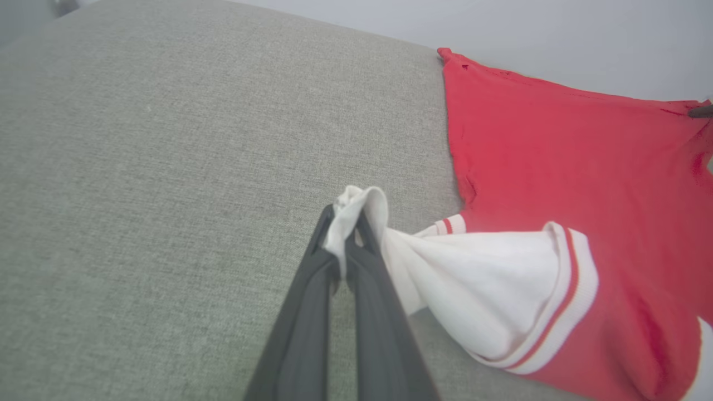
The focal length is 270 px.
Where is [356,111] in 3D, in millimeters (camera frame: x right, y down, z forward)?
(2, -67, 232)

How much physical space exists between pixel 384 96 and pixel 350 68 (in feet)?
0.178

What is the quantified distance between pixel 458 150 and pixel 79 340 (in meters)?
0.251

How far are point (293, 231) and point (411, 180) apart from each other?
91 mm

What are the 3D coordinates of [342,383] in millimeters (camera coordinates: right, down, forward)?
(-6, 90, 125)

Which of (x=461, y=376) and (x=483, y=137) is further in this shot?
(x=483, y=137)

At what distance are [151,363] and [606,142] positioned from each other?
412 mm

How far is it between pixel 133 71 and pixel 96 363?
0.218m

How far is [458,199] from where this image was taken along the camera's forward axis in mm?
195

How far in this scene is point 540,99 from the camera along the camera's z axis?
0.311 meters

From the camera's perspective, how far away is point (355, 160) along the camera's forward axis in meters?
0.198

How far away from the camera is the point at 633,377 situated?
0.136m

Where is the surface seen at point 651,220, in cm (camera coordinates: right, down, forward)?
(25.5, 2.6, 22.2)

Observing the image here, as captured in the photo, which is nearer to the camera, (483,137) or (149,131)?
(149,131)

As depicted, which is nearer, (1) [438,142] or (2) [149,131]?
(2) [149,131]

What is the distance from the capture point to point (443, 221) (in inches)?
6.80

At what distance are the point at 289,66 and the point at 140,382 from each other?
251 millimetres

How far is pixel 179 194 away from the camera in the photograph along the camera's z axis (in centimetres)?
15.8

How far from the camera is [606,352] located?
14.3 cm

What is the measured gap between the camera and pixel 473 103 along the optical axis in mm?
276

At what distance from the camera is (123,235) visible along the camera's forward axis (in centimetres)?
13.9

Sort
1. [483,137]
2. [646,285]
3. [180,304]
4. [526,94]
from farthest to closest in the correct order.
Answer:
[526,94] → [483,137] → [646,285] → [180,304]

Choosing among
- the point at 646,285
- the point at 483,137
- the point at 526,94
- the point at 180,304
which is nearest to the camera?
the point at 180,304
